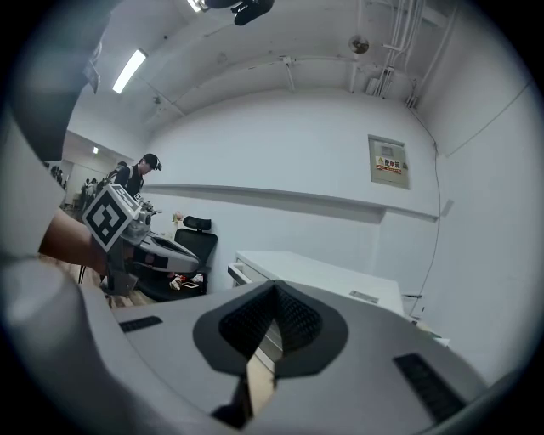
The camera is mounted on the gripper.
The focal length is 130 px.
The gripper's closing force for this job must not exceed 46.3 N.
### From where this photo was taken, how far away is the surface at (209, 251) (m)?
approx. 1.39 m

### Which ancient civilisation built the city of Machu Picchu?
The Inca civilisation

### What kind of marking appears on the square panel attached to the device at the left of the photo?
A black-and-white fiducial-style pattern

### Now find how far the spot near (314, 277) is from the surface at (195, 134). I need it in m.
approx. 2.58 m

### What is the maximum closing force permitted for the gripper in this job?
The maximum permitted closing force is 46.3 N.

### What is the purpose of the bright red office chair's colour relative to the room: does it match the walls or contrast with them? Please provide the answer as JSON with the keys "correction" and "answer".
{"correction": "The office chair is black, not bright red.", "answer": "It contrasts with the white walls."}

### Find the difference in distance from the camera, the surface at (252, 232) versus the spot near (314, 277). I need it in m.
approx. 1.13 m

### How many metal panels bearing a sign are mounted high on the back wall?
One panel

